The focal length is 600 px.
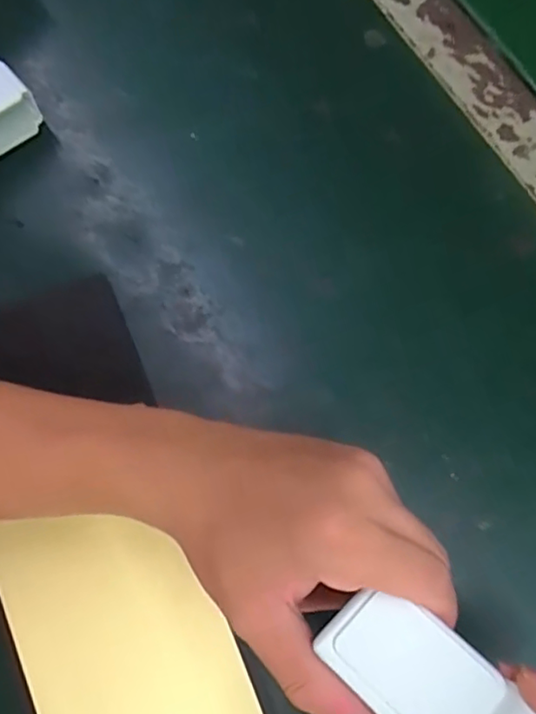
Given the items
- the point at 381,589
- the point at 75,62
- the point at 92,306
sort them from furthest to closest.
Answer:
the point at 75,62 > the point at 92,306 > the point at 381,589

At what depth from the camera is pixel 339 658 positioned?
7.85 inches

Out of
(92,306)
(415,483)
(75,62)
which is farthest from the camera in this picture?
(75,62)

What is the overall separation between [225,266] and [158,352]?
61 mm

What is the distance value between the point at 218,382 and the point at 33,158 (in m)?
0.176

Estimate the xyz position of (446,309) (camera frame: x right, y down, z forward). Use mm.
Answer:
(99, -26, 333)

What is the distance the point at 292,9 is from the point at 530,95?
0.156 metres

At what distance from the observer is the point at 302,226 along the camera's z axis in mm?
355

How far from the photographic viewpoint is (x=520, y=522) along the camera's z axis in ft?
0.974

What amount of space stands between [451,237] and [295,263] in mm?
89

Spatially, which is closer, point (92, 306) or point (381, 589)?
point (381, 589)

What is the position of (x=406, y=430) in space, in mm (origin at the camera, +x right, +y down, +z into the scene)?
(73, 39, 313)

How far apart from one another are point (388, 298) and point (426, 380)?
0.167ft

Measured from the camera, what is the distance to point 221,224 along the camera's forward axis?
13.95 inches

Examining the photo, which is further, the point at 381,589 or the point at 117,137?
the point at 117,137

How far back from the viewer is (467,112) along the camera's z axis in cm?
36.8

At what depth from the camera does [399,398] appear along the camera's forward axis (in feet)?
1.046

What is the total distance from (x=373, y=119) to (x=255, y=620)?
29.4 centimetres

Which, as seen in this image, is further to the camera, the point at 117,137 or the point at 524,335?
the point at 117,137

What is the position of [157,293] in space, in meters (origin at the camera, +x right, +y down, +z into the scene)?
(-0.061, -0.035, 0.345)

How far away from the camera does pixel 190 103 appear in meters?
0.375

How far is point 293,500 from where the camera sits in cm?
20.6

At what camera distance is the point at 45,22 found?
408 millimetres
